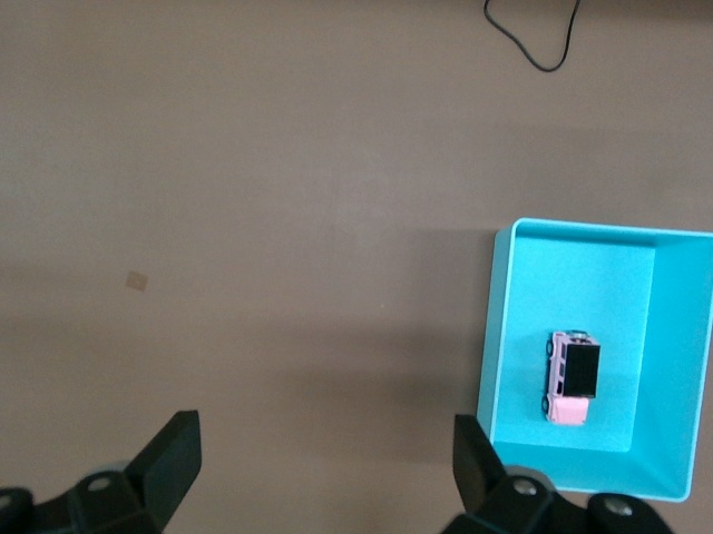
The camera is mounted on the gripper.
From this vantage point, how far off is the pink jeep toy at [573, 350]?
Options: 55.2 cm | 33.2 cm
55.2 cm
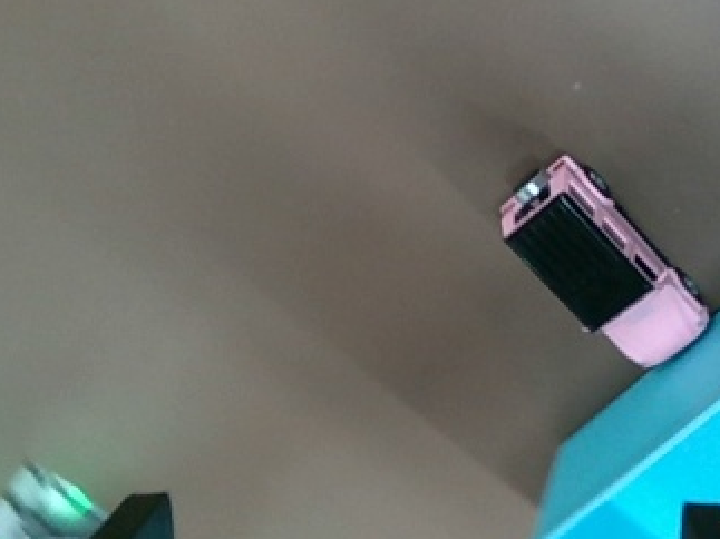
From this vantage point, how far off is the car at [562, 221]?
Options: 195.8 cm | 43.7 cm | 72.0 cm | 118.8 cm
43.7 cm
